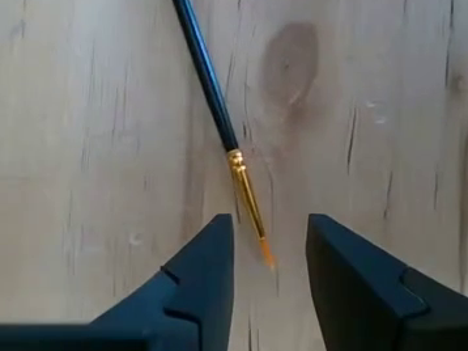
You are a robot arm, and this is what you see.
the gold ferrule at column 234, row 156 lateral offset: Left by 11 millimeters.
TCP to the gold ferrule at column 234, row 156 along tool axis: 18 millimeters.
